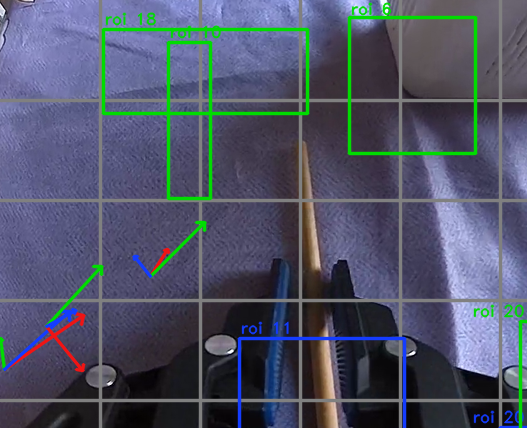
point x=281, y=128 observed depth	14.8 cm.
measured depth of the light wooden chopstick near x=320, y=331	12.2 cm.
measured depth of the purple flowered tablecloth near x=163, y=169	14.7 cm.
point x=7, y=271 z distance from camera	14.0 cm.
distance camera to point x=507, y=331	11.9 cm.
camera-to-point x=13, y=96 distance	16.5 cm.
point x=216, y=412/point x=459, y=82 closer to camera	Point x=216, y=412.
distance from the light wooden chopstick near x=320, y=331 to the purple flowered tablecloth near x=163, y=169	8.4 cm.
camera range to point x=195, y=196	14.3 cm.
